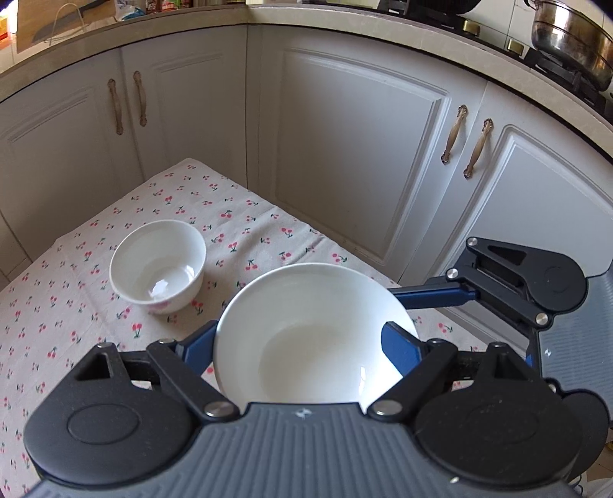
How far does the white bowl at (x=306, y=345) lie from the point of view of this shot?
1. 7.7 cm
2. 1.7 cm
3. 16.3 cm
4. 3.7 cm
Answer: 3
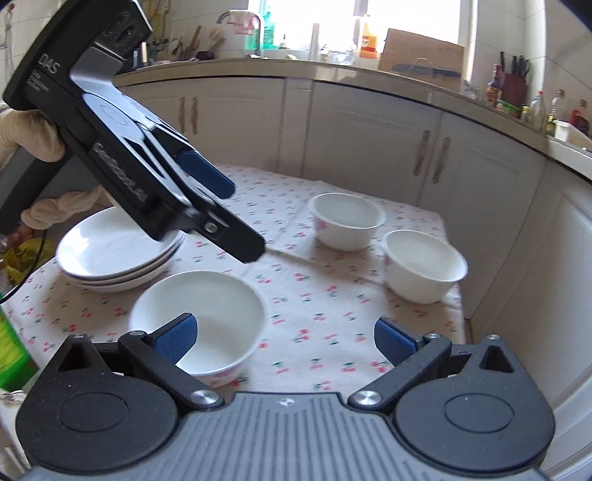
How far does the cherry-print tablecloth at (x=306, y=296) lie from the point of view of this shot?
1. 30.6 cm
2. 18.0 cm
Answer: 1
